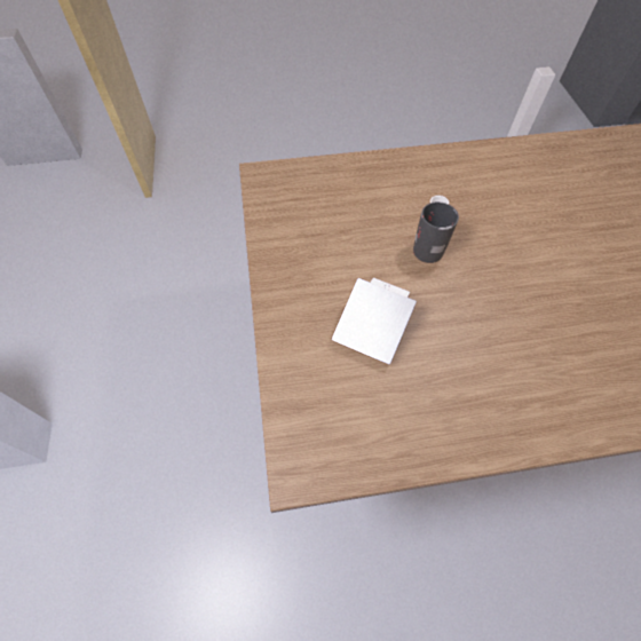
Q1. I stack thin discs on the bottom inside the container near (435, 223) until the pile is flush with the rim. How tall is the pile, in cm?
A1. 12.4

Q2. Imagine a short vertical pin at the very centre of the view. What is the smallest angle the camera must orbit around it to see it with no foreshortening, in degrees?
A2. 59

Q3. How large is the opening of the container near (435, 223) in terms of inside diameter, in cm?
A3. 7.9

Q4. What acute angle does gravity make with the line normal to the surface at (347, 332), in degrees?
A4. 27

